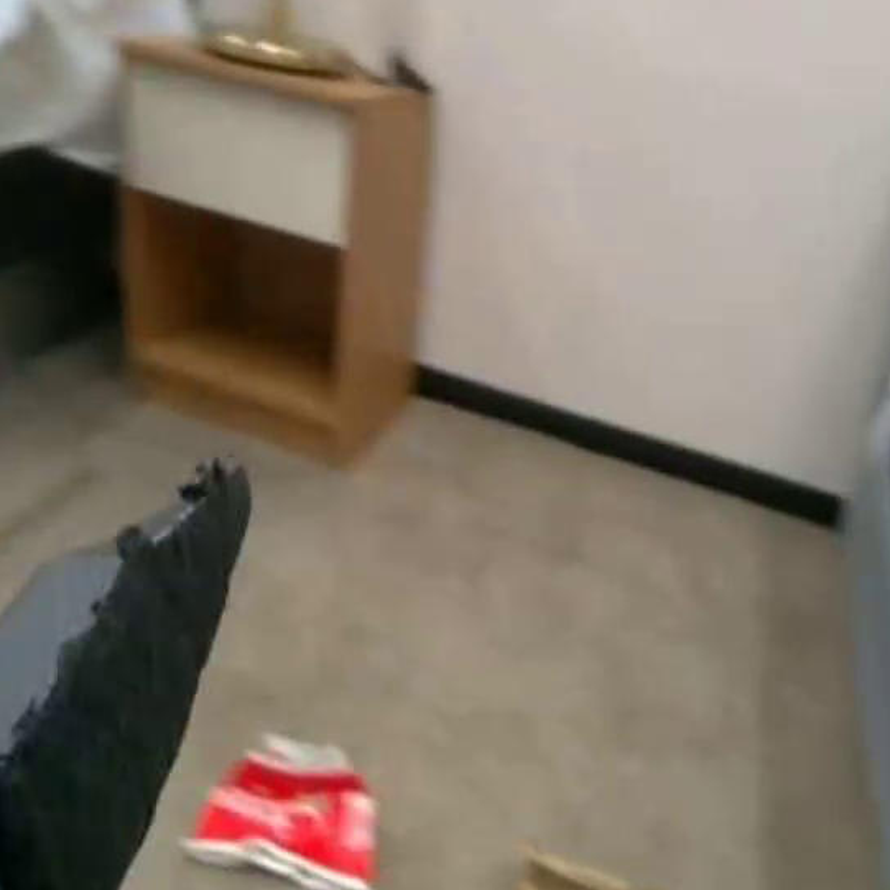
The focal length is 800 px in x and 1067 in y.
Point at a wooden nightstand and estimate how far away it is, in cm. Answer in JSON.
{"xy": [273, 186], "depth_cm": 118.6}
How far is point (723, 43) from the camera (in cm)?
127.3
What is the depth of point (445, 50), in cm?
139.0
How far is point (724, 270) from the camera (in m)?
1.374
